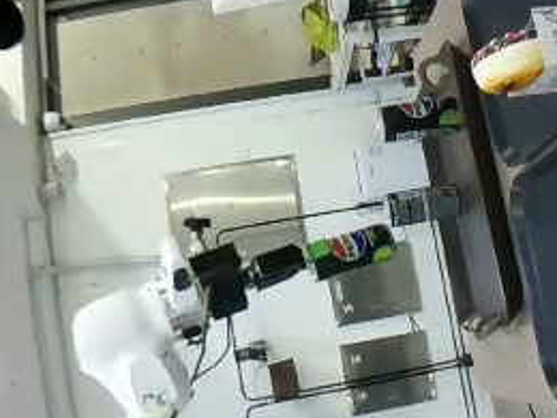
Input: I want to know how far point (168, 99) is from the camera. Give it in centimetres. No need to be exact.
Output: 386 centimetres.
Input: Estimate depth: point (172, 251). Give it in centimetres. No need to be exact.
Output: 96 centimetres.
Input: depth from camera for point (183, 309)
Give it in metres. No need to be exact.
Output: 0.94 metres.
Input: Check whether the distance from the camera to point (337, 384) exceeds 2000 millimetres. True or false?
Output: True.
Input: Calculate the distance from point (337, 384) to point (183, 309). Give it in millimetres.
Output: 2775 millimetres.
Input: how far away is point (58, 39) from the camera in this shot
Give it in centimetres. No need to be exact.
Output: 388 centimetres.
